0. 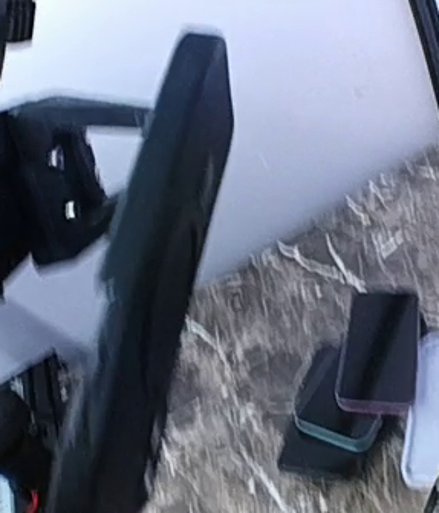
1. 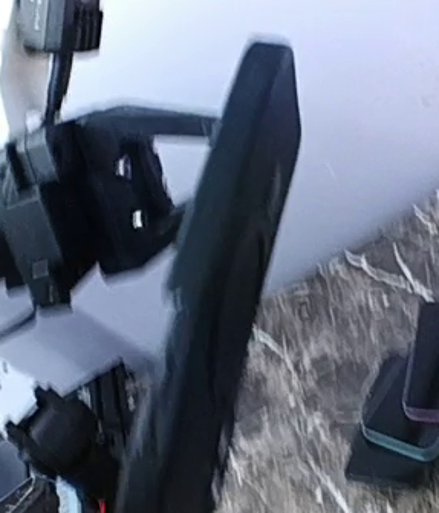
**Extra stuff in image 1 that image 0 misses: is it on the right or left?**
left

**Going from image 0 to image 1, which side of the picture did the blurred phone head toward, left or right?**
right

